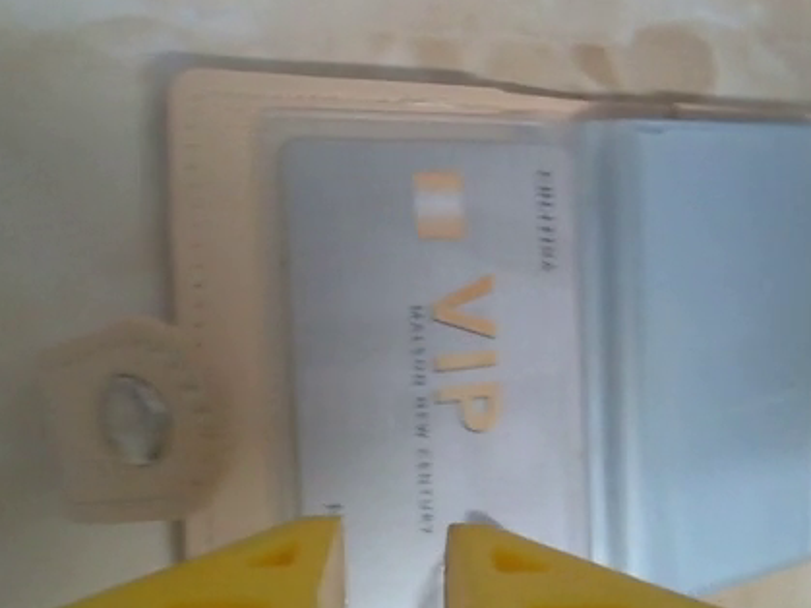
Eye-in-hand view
Prompt: How far ahead of your fingertips is the pale grey credit card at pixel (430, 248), counting only the way the gripper faces (cm)? Just the number.
Response: 5

Prompt: Relative to the gripper's current aim, how far over and up or down is the pale grey credit card (cm)?
Response: right by 1 / up by 2

